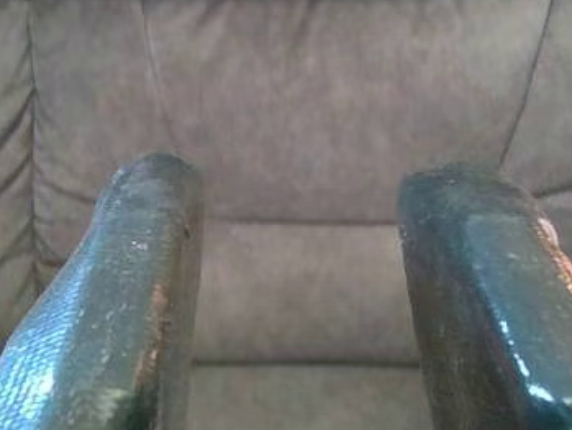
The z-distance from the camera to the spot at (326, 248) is 54 centimetres.
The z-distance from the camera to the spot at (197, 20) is 51 centimetres.
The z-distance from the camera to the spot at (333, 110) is 51 centimetres.
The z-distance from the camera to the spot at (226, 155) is 52 centimetres.
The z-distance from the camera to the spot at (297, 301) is 54 centimetres.
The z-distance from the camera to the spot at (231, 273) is 54 centimetres.
